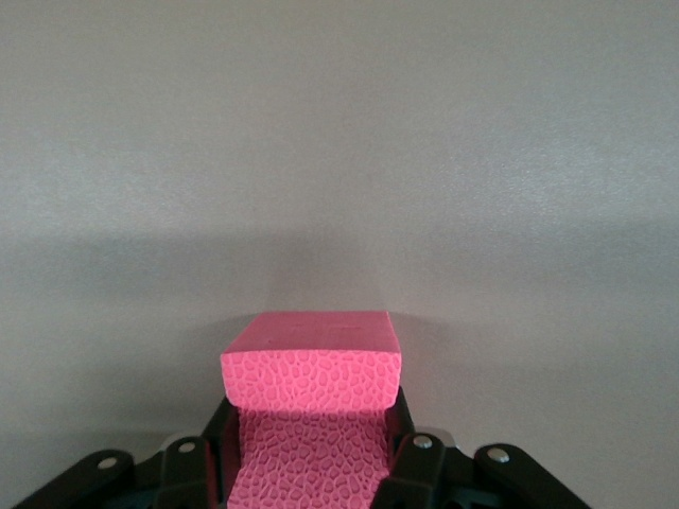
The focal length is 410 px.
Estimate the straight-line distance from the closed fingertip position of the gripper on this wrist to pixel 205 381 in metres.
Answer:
0.066

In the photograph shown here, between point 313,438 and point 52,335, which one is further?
point 52,335

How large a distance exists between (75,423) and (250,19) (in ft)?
0.699

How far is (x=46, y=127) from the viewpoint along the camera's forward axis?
0.192 m

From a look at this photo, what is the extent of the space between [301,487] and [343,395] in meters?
0.034

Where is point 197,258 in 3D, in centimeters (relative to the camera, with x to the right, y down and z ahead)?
(-6.8, 0.1, 19.5)

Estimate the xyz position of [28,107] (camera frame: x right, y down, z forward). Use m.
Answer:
(-0.148, -0.070, 0.192)

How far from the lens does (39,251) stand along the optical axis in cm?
19.7

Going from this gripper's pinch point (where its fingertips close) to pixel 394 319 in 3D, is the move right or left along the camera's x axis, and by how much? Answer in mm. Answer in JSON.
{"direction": "right", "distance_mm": 35}

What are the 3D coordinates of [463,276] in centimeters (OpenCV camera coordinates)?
(5.6, 0.9, 19.1)

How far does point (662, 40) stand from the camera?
0.180 m

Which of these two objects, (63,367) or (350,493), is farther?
(63,367)

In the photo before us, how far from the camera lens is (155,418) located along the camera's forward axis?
0.201 meters

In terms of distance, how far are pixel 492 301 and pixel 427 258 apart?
0.037 metres

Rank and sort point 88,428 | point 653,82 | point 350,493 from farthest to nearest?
point 88,428 → point 653,82 → point 350,493

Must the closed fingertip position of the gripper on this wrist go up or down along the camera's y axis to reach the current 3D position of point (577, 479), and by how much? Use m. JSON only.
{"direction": "down", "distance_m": 0.049}

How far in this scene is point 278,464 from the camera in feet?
0.456

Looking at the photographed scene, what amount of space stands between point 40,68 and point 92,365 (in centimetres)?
14.3

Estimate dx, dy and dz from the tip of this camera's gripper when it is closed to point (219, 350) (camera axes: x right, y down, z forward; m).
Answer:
(-0.048, -0.014, 0.034)

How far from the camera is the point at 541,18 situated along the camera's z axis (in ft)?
0.594

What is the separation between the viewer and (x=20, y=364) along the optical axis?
20.2 cm

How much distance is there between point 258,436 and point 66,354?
0.124 meters

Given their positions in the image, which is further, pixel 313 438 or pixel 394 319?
pixel 394 319

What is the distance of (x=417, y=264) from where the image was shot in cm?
19.1

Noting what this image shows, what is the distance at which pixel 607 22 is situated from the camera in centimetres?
18.0

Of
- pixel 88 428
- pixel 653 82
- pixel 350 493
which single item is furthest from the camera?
pixel 88 428

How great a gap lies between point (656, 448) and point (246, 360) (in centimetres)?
19.9
